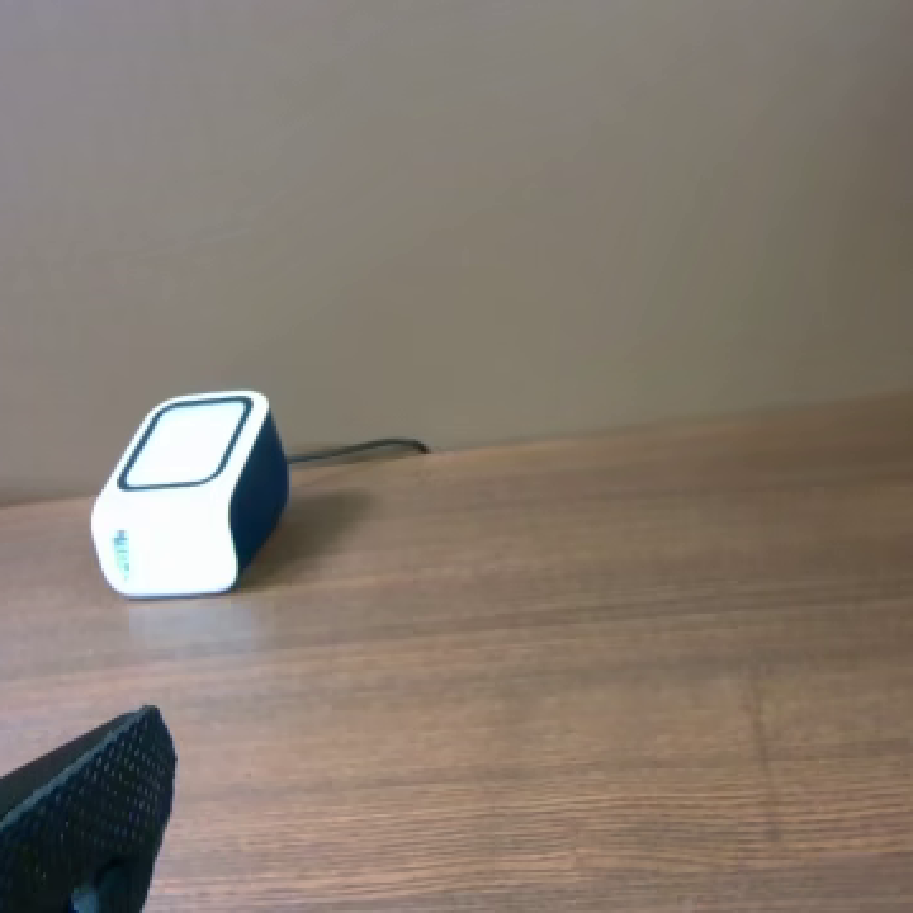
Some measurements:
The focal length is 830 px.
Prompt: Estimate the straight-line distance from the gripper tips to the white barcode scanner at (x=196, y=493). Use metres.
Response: 0.444 m

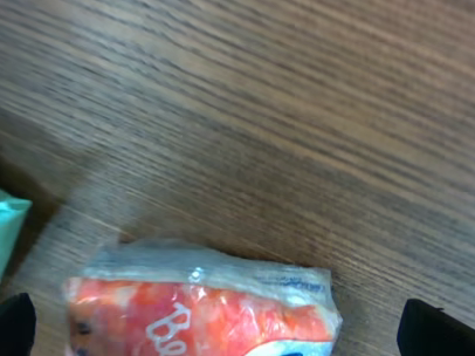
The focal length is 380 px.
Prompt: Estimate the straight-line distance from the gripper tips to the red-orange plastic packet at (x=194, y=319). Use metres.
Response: 0.007 m

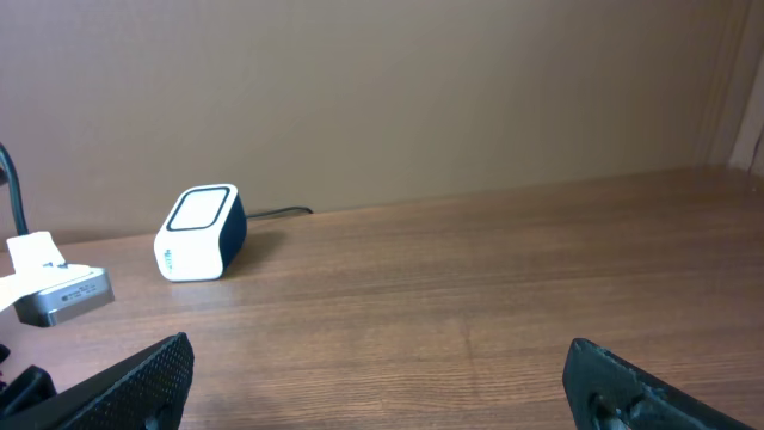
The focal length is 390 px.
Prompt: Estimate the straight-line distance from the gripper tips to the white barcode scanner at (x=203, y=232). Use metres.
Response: 0.444 m

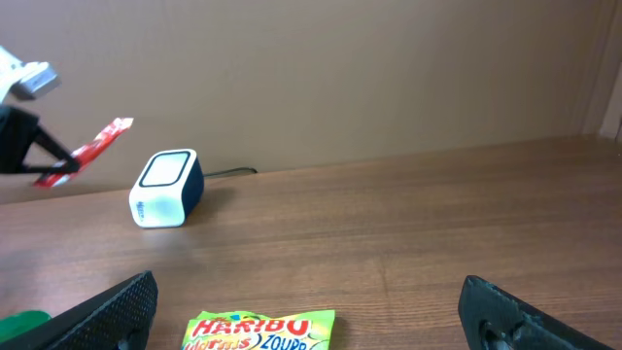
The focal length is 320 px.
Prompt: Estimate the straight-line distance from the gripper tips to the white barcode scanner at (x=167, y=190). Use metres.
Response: 0.442 m

